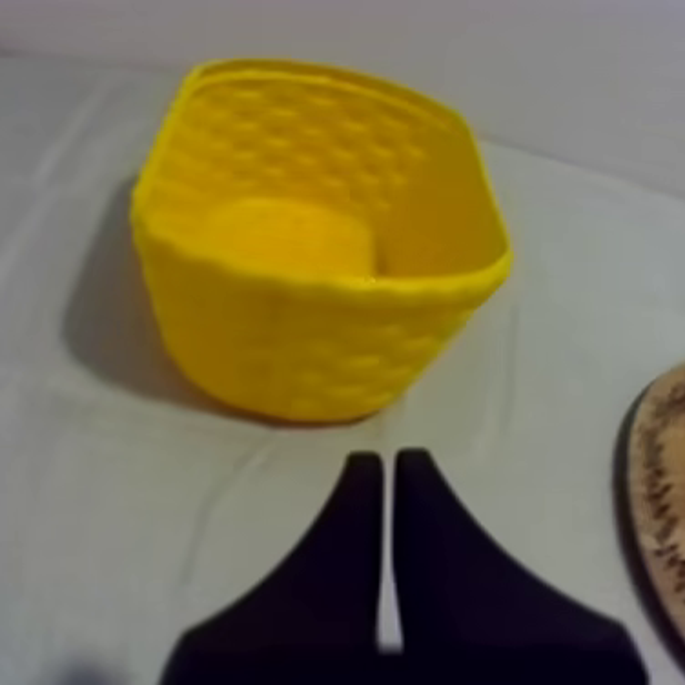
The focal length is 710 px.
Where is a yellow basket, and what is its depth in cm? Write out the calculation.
Position in the image: (299, 343)
Endpoints: (138, 186), (483, 302)
Apparent size = √((483 - 138)² + (302 - 186)²) = 364 px
Actual size ≈ 18.0 cm
Depth = focal length · actual size / apparent size = 710 · 18.0 / 364 = 35.1 cm
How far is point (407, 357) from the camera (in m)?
0.365
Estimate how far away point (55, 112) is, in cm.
57.4
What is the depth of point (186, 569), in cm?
32.0
